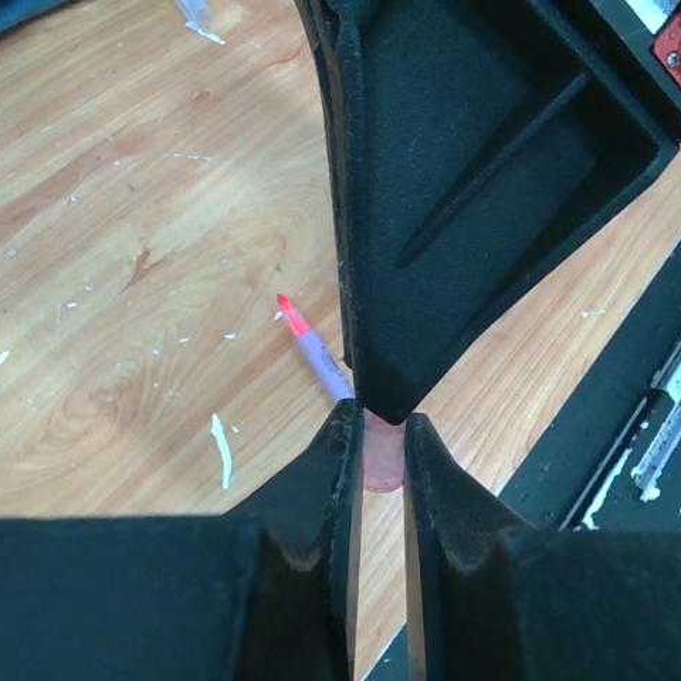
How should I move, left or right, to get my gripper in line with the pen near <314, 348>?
Left
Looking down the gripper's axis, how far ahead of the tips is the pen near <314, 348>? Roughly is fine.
103 millimeters
